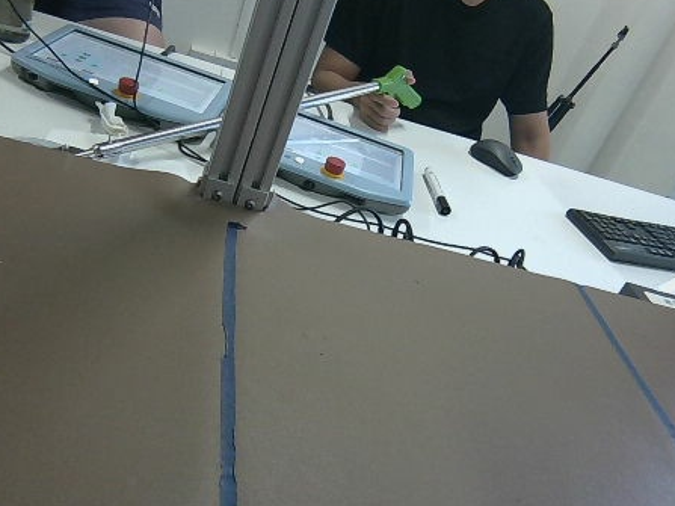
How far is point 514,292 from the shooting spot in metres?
0.734

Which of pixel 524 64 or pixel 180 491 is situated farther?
pixel 524 64

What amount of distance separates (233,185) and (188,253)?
3.84 inches

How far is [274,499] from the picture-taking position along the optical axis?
41.0 centimetres

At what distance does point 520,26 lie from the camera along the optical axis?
150.8 cm

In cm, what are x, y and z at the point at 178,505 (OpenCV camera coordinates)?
(-8.8, 14.0, 38.3)

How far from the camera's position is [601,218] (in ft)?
4.181

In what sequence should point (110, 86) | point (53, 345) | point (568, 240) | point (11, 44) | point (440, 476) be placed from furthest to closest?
point (568, 240), point (11, 44), point (110, 86), point (440, 476), point (53, 345)

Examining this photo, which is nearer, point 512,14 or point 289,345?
point 289,345

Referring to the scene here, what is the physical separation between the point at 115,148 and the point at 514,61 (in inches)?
39.08

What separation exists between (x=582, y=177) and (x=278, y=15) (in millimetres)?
1083

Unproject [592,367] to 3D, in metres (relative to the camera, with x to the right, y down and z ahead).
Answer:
(0.236, 0.107, 0.665)

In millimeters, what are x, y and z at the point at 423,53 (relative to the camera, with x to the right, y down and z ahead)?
(180, -419, 1495)

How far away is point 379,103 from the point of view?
1274mm

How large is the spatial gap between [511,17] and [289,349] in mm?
1190

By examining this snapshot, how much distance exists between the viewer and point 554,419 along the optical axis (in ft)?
1.891

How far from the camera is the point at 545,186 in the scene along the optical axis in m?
1.376

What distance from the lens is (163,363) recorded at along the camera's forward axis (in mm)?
468

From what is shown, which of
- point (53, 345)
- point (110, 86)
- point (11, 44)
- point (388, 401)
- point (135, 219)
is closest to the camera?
point (53, 345)

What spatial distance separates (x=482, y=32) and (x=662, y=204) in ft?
1.731

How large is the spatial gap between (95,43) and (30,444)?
2.852 feet

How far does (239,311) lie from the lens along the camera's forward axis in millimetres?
544

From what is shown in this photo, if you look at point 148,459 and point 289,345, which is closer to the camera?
point 148,459
